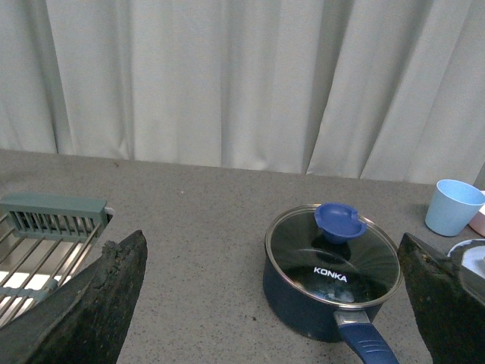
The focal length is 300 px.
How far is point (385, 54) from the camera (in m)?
0.565
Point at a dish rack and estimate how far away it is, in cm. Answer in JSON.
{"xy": [49, 231], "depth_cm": 59.3}
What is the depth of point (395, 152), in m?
0.658
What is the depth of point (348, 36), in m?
0.528
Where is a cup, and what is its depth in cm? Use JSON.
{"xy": [457, 200], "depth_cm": 50.8}
